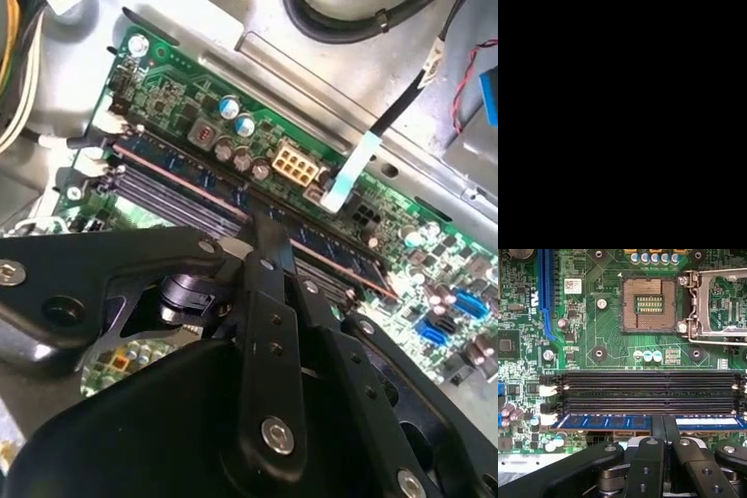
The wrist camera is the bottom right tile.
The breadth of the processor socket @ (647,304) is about 0.039 meters.
